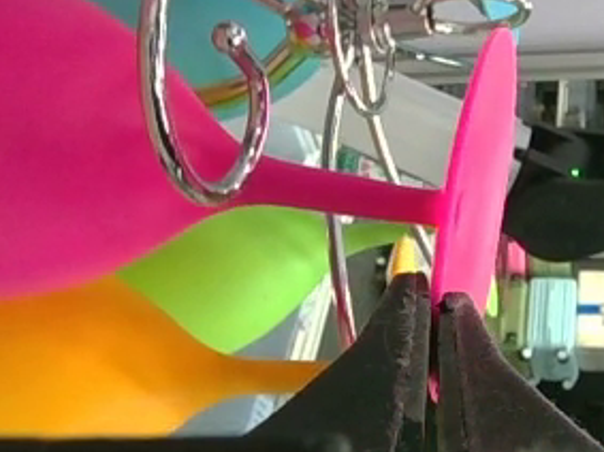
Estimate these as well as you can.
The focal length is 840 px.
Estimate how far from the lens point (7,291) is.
I'd estimate 18.7cm.
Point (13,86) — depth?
Depth: 16.9cm.
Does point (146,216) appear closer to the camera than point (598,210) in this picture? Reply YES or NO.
YES
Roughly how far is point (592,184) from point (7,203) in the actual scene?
That's roughly 41.9cm.
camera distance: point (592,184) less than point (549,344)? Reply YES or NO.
YES
